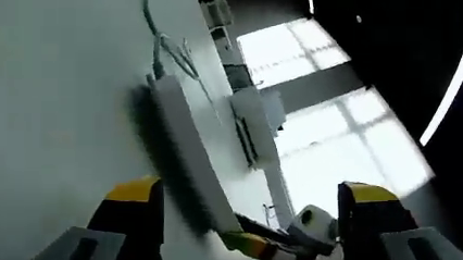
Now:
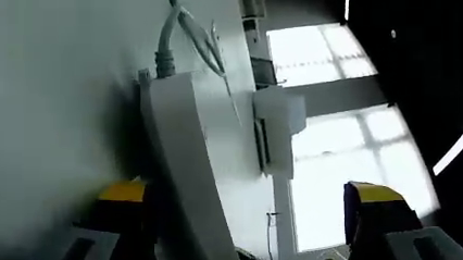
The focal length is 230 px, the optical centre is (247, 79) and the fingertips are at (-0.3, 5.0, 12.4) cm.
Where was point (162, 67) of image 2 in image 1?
[158, 73]
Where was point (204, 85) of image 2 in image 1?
[188, 88]
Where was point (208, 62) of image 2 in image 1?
[185, 70]
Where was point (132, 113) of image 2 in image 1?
[144, 109]
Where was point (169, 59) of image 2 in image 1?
[160, 67]
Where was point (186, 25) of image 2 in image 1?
[165, 44]
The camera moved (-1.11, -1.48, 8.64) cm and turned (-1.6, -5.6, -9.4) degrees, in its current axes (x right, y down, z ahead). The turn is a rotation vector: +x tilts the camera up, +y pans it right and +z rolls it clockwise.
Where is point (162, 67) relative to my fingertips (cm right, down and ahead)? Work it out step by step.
In image 1: (158, 73)
Lens distortion: too large to triangulate
Depth by eye ~ 13.2 cm
Right of the camera ~ -5.1 cm
Down from the camera ~ -0.7 cm
From the fingertips = (right, down, depth) - fingertips = (-5.1, -0.7, 13.2) - (-0.3, 5.0, 12.4) = (-4.8, -5.7, 0.8) cm
If I closed now, would that point be between the fingertips? no
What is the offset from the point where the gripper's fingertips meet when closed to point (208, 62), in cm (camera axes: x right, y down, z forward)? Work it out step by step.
In image 1: (185, 70)
Lens distortion: small
Corrected for the turn = (185, 70) rotated by (1.6, 5.6, 9.4) degrees = (211, 56)
Shift in y = 56 - 62 = -6 px, too small to triangulate
Depth by eye ~ 31.0 cm
Right of the camera = (x - centre x) * depth / focal length = (208 - 247) * 31.0 / 230 = -5.3 cm
Down from the camera = (y - centre y) * depth / focal length = (62 - 79) * 31.0 / 230 = -2.3 cm
From the fingertips = (right, down, depth) - fingertips = (-5.3, -2.3, 31.0) - (-0.3, 5.0, 12.4) = (-5.0, -7.3, 18.6) cm
If I closed now, would that point be between the fingertips? no
